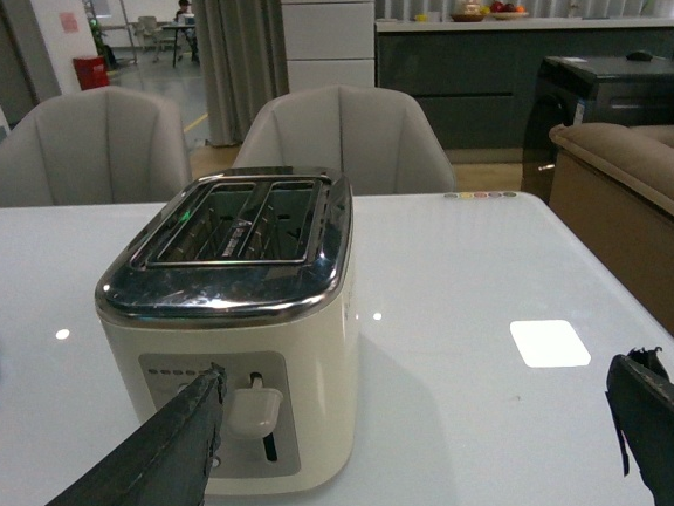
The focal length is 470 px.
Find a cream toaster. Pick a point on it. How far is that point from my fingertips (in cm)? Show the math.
Where the fingertips would meet: at (396, 371), depth ≈ 10.0 cm
Cream toaster: at (236, 330), depth ≈ 25.0 cm
Forward = object depth − fingertip depth = 25.0 − 10.0 = 15.0 cm
Right of the fingertips ≈ -7.4 cm
Down from the fingertips ≈ 1.2 cm
Distance = √(forward² + right² + down²) = √(15.0² + (-7.4)² + 1.2²) = 16.8 cm
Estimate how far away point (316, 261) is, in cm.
28.7
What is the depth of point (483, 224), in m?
0.762
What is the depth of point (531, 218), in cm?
77.5
